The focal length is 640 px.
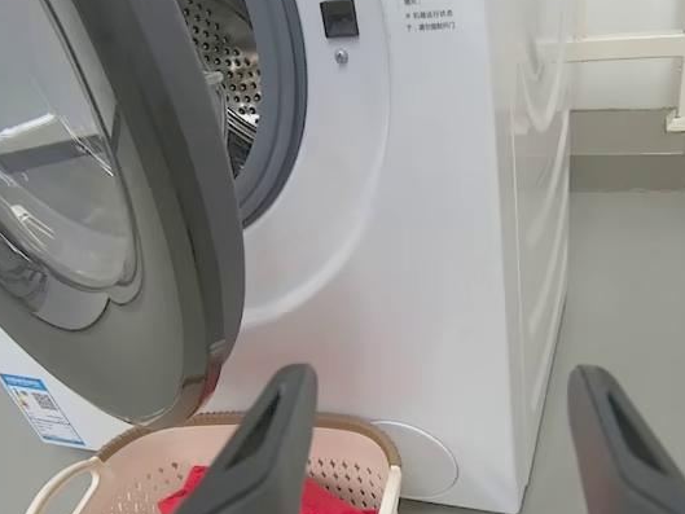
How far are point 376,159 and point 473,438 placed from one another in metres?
0.241

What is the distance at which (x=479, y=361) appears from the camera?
460 millimetres

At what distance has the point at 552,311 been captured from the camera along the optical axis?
25.38 inches

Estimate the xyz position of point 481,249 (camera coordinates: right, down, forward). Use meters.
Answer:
(0.090, -0.006, 0.410)

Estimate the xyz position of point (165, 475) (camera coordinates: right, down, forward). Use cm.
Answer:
(-16.3, 20.2, 59.8)

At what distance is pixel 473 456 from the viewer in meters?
0.514

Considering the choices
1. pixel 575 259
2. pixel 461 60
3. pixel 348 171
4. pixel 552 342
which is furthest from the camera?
pixel 575 259

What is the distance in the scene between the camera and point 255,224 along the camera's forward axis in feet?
1.651

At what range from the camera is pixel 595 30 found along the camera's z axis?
1081mm

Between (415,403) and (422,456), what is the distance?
2.42 inches

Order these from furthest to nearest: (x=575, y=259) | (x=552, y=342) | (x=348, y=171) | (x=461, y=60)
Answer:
(x=575, y=259) > (x=552, y=342) > (x=348, y=171) > (x=461, y=60)

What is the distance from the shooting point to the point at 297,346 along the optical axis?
52.3 centimetres

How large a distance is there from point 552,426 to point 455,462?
0.562ft

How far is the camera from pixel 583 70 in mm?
1111

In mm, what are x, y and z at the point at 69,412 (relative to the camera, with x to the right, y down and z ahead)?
(-297, 169, 720)

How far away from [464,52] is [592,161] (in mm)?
780

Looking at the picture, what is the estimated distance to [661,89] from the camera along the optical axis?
107.5 cm

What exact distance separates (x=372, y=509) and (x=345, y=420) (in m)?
0.076

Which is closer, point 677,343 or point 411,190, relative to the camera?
point 411,190

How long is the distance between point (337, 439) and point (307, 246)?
171mm

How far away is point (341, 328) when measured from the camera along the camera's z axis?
1.621 feet

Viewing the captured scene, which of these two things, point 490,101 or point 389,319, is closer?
point 490,101

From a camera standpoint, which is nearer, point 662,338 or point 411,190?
point 411,190
